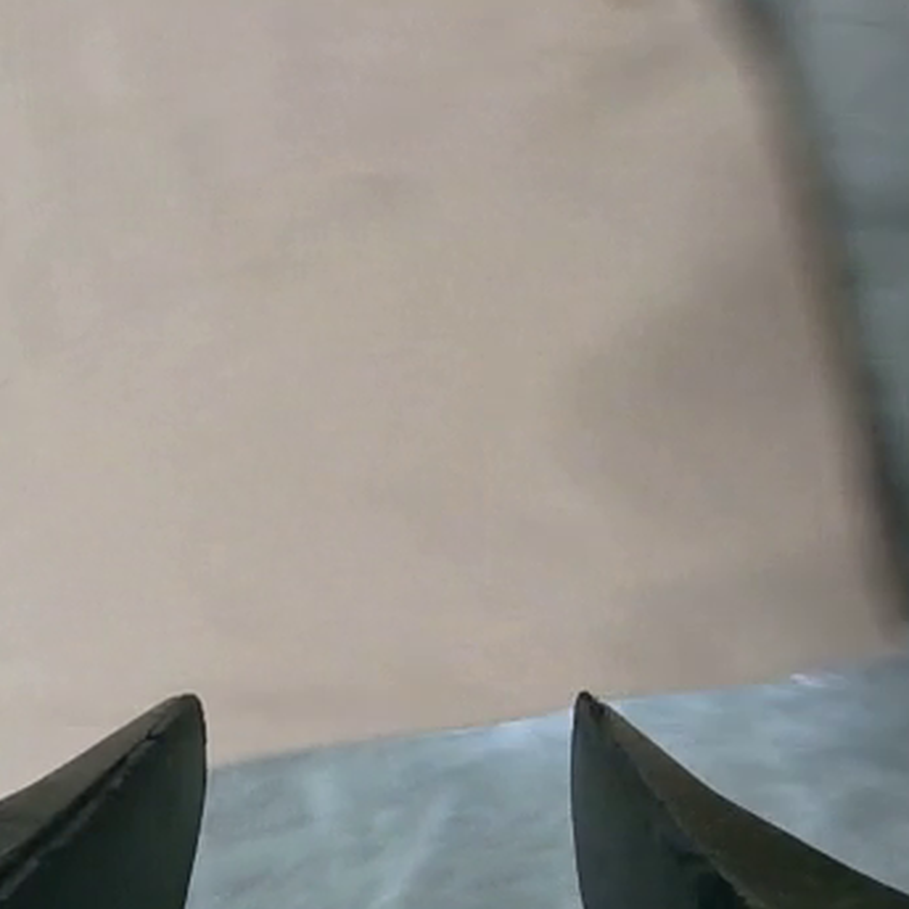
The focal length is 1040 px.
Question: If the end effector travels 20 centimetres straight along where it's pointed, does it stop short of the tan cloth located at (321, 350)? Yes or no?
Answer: No

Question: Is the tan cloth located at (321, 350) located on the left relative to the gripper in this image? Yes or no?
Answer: Yes

